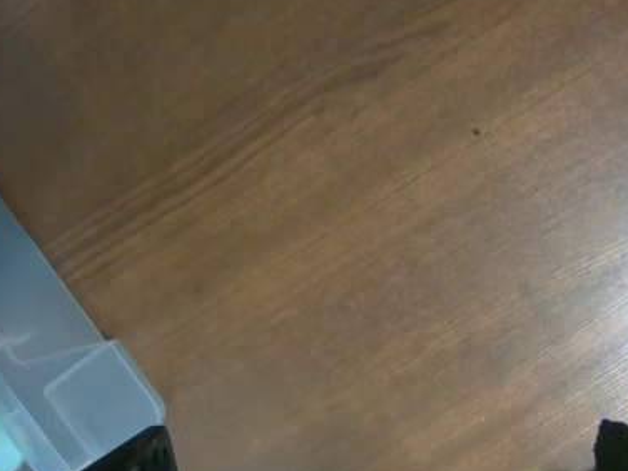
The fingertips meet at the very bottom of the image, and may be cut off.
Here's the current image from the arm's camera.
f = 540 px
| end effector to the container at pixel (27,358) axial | 26.2 cm. |
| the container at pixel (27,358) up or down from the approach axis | Down. |
